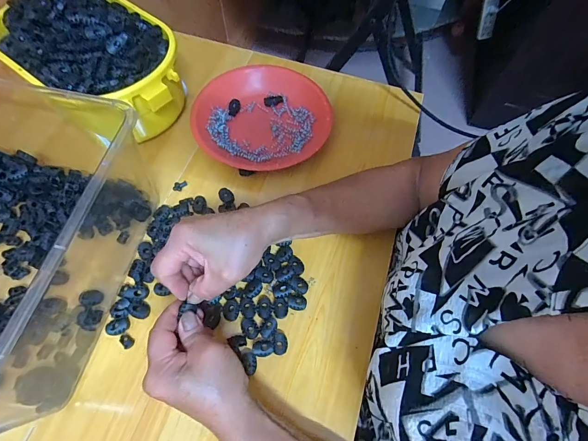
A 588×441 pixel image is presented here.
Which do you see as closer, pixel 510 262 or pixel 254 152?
pixel 510 262

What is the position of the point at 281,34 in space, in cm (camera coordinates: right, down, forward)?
(-4.9, -74.9, 133.1)

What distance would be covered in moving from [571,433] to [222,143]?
444 mm

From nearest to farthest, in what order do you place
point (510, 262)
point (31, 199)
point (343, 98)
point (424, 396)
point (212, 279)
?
point (510, 262), point (424, 396), point (212, 279), point (31, 199), point (343, 98)

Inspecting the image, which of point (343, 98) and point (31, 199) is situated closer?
point (31, 199)

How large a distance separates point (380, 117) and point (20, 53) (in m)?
0.473

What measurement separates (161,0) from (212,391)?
83.1 centimetres

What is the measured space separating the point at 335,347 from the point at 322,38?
4.249ft

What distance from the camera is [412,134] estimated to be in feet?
1.643

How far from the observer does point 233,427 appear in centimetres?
26.4

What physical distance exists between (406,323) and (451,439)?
0.261ft

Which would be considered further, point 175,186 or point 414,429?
point 175,186

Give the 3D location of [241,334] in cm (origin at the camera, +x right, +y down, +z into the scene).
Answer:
(-5.6, 12.4, 36.2)

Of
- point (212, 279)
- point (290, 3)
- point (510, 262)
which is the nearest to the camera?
point (510, 262)

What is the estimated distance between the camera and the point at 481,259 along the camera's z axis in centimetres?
21.6

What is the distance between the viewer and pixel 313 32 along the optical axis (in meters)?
1.300

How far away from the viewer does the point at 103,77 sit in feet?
1.281

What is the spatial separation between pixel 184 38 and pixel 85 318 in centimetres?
45.9

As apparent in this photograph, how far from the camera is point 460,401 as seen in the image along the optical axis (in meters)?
0.206

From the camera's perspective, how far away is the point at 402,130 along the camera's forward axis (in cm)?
50.7

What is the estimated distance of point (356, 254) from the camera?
41.0 centimetres

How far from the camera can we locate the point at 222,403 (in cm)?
26.4

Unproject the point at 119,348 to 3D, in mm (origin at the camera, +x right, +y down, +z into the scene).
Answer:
(-184, 136, 361)
